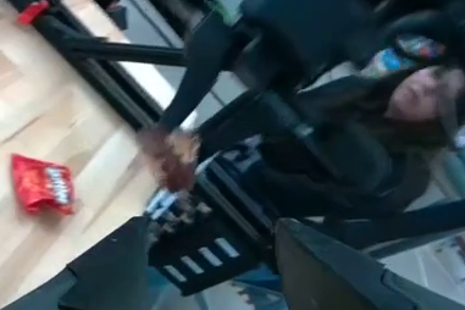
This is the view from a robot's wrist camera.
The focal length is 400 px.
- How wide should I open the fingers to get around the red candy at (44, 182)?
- A gripper closing on the red candy at (44, 182) needs an opening of about 0.063 metres.
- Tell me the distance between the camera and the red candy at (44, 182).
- The camera sees the red candy at (44, 182) at a depth of 0.429 metres.
